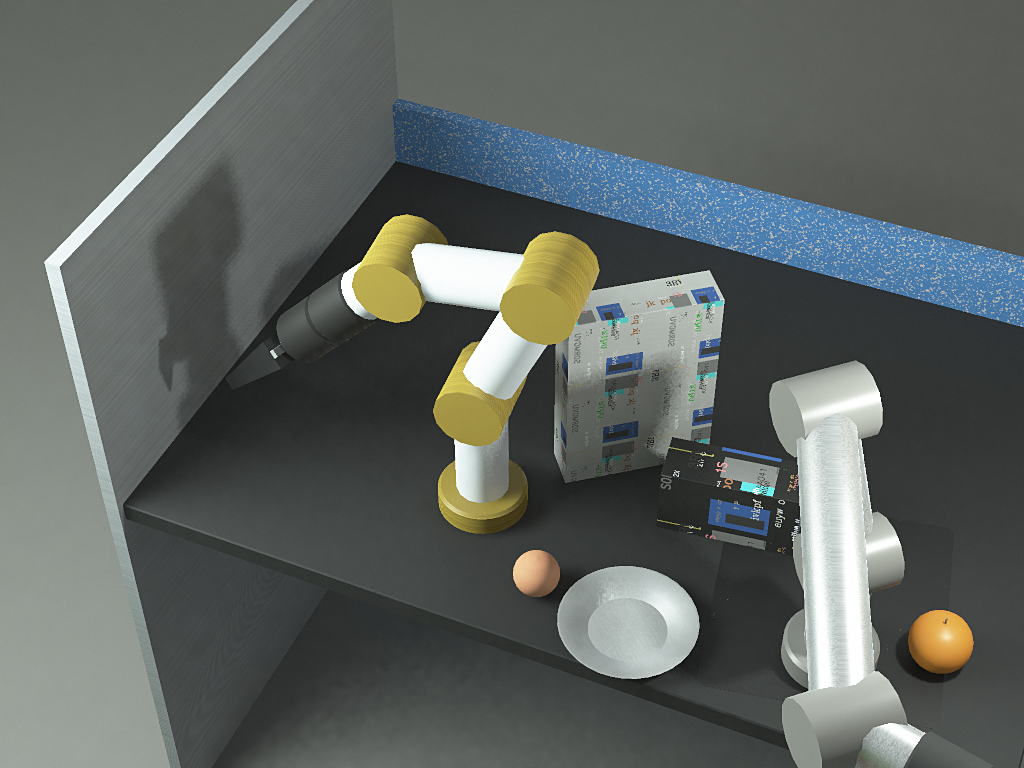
How far is the box at (x=637, y=375) to the ball at (x=536, y=573)? 0.9 feet
Find the distance between the spot at (x=681, y=400) and the camera. 7.2 feet
distance from camera to the plate at (x=628, y=622)? 6.9 feet
Estimate how far from the lens the ball at (x=536, y=573) is. 6.9 feet
Give me the range from the camera to the spot at (x=734, y=482). 7.0 feet
